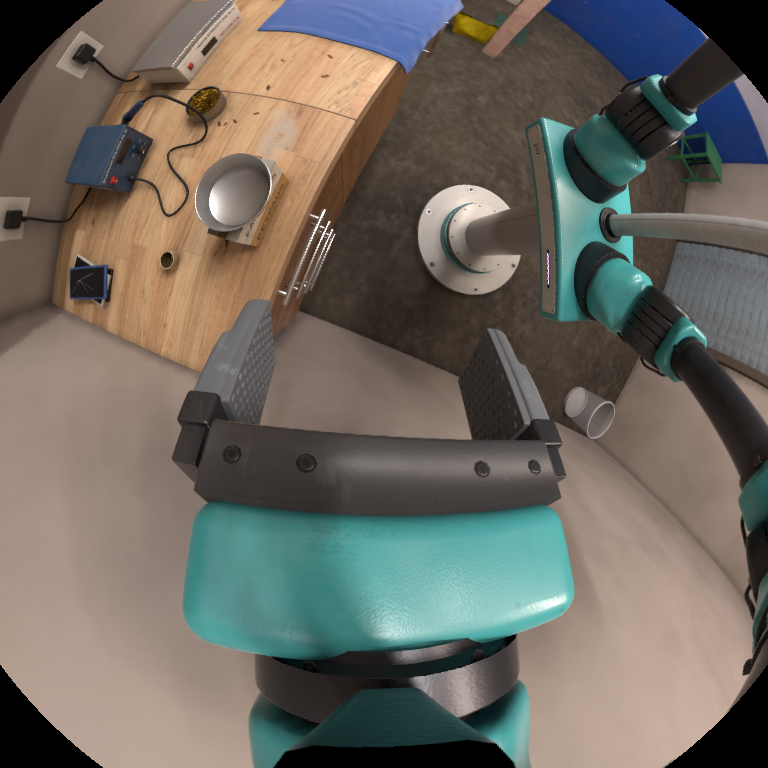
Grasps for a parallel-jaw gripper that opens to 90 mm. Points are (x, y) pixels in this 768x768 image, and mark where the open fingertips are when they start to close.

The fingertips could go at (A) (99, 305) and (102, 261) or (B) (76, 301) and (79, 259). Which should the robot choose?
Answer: A

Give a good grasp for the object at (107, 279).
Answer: [[90, 301], [95, 257]]

